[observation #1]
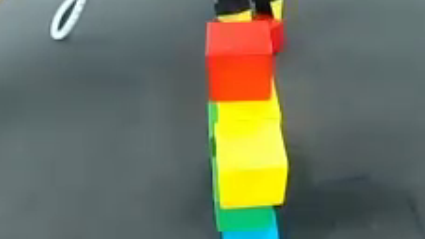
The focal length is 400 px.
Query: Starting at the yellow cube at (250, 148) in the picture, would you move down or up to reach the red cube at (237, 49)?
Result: Up
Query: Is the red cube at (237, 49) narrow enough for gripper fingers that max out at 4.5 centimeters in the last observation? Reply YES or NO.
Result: YES
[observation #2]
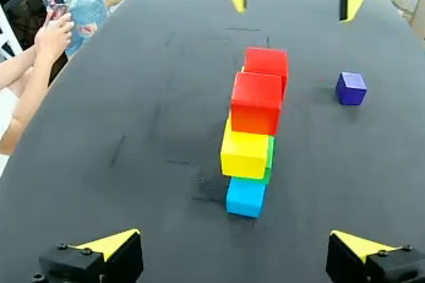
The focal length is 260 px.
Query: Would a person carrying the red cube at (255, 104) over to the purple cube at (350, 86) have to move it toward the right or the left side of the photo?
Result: Right
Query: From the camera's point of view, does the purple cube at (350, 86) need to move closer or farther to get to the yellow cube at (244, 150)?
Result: Closer
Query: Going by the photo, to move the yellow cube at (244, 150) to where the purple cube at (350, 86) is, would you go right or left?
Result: Right
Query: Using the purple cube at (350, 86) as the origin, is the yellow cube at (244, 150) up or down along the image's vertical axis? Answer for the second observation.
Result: Down
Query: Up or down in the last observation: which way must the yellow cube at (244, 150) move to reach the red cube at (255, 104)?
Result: Up
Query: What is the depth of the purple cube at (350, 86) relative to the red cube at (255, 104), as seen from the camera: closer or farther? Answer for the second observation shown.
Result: Farther
